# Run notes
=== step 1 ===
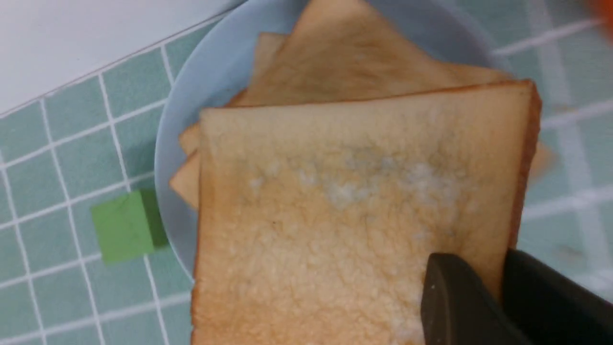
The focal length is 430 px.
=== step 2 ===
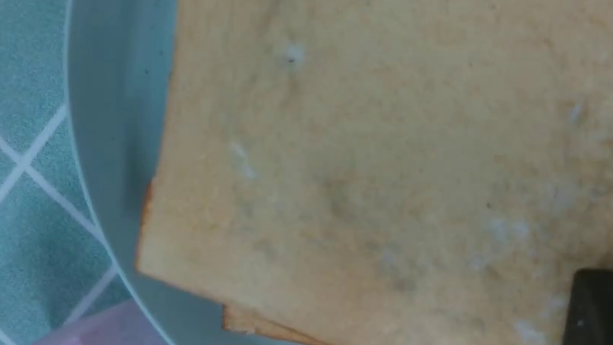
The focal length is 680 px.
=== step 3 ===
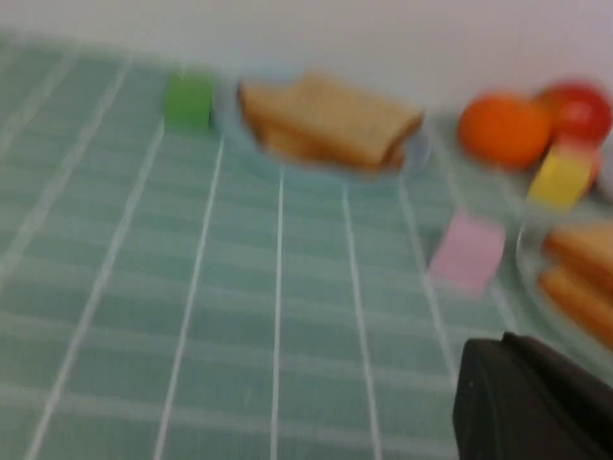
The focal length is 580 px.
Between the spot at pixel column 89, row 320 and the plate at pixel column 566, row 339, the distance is 259 mm.
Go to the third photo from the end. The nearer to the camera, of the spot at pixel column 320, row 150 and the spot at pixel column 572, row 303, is the spot at pixel column 572, row 303.
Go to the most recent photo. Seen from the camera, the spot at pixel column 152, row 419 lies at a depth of 219 mm.
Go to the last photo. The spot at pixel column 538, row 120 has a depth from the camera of 495 mm.
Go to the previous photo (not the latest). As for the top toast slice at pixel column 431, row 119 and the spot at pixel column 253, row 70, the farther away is the spot at pixel column 253, row 70.
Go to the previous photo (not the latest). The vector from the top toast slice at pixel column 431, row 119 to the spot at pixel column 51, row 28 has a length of 126 mm.
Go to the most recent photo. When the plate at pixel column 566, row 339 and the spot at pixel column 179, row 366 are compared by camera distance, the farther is the plate at pixel column 566, row 339.
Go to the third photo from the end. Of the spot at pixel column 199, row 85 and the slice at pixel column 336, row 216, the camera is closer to the slice at pixel column 336, row 216.
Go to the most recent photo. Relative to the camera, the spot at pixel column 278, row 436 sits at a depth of 230 mm.
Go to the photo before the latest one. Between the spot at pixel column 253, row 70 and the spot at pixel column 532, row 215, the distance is 60 mm.
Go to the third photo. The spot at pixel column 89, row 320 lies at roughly 252 mm from the camera.
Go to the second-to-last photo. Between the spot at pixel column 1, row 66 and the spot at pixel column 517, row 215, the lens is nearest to the spot at pixel column 517, row 215.
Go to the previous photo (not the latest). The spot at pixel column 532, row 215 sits 112 mm from the camera.
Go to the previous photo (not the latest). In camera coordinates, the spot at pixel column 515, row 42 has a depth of 109 mm.
